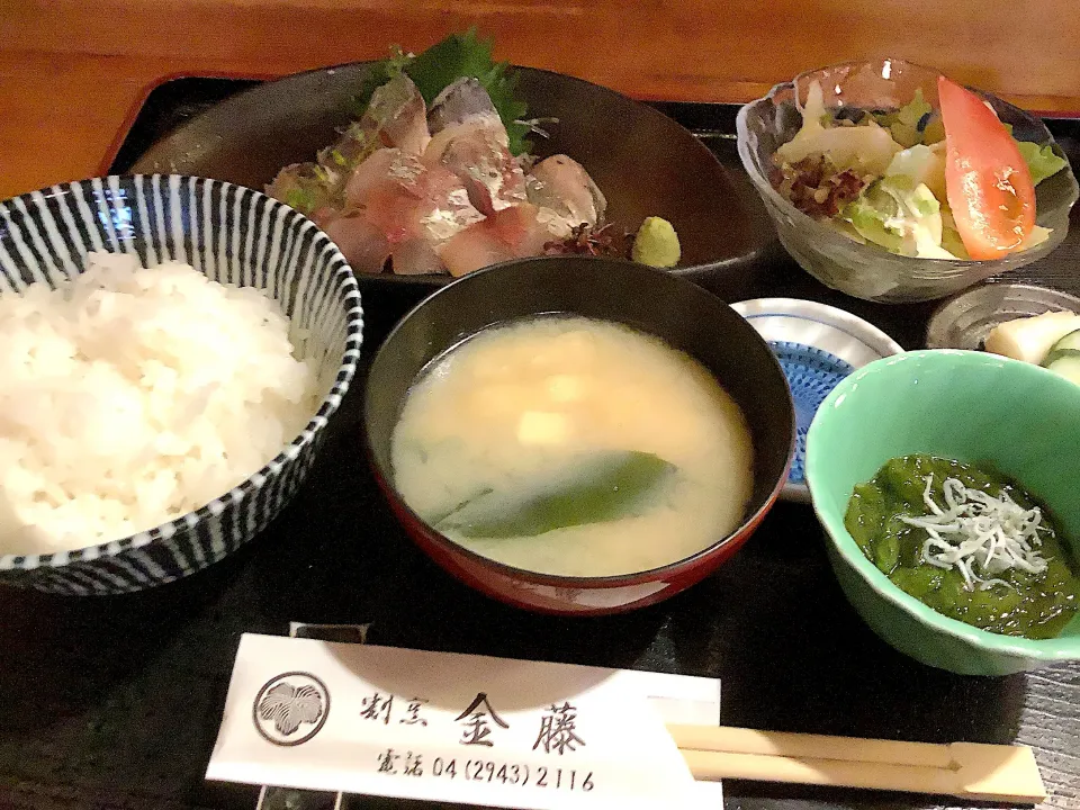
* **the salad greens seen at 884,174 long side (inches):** 3.8
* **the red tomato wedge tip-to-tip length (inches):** 2.5
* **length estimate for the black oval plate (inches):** 8.4
